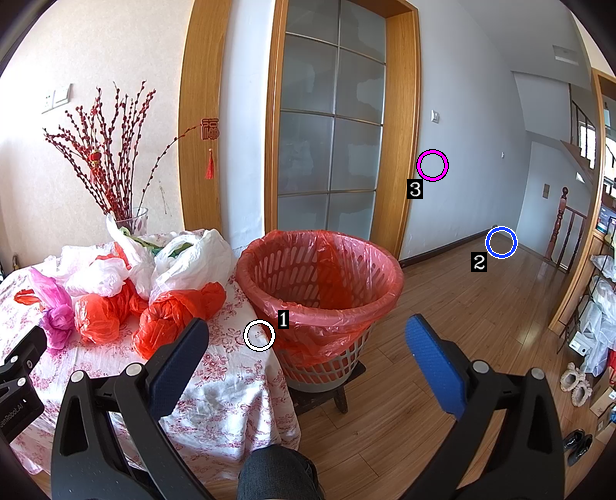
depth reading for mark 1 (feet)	0.8
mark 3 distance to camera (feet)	4.9
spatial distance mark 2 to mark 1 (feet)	11.7
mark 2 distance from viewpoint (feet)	8.2
